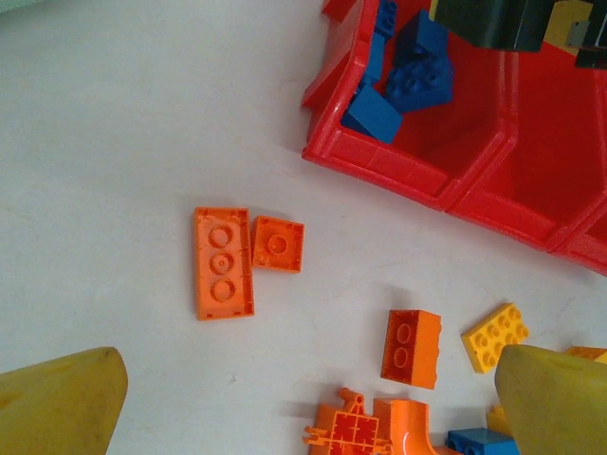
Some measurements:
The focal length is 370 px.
Between the chunkier orange brick near 410,348 and point 82,356, which is at greater depth?
The chunkier orange brick near 410,348
Between the yellow brick near 493,336 and the small orange square near 277,243, which is at greater depth?
The yellow brick
Between the table near 115,142 and point 300,46, which is at greater depth?
Point 300,46
